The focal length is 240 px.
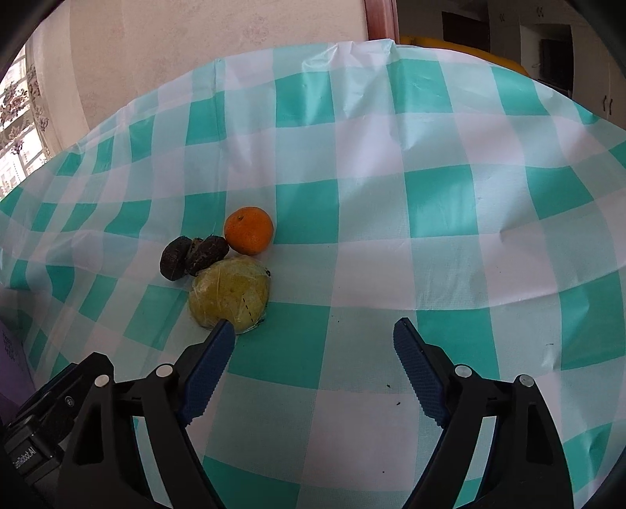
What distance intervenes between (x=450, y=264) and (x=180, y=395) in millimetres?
176

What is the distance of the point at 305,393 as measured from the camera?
0.119m

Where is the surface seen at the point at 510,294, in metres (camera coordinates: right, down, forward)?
(0.136, 0.024, 0.126)

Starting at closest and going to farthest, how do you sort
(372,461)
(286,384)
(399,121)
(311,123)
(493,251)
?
(372,461) → (286,384) → (493,251) → (399,121) → (311,123)

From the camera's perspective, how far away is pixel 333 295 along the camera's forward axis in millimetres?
162

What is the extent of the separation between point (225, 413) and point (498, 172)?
0.842 ft

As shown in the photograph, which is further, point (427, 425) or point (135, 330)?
point (135, 330)

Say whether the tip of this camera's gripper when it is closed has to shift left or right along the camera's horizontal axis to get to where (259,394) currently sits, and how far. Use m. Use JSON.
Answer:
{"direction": "left", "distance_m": 0.032}

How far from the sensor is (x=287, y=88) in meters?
0.189

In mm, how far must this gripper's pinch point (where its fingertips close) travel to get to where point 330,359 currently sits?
23

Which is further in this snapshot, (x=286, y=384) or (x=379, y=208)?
(x=379, y=208)

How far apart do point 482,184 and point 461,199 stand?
0.078ft

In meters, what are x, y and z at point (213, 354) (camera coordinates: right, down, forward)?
(-0.041, 0.038, 0.086)

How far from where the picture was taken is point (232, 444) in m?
0.098

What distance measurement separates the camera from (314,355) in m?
0.134

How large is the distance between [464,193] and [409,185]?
0.045 meters

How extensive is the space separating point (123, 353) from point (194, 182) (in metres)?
0.186

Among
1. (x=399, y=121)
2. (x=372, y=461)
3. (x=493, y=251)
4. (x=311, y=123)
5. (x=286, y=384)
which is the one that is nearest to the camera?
(x=372, y=461)

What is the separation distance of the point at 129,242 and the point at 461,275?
332 millimetres

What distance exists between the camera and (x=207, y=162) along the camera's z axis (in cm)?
22.3

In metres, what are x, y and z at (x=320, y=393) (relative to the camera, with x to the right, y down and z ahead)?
(0.003, 0.073, 0.118)

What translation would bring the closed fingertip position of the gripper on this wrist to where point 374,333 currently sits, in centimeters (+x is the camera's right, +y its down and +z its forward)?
(3.5, 0.8, 1.0)

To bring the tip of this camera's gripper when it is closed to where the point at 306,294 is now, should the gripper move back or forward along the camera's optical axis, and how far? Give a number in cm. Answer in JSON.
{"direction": "forward", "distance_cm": 3.6}

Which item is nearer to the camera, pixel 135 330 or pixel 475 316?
pixel 475 316

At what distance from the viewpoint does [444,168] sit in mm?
161

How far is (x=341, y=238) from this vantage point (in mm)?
191

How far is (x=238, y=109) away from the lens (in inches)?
7.93
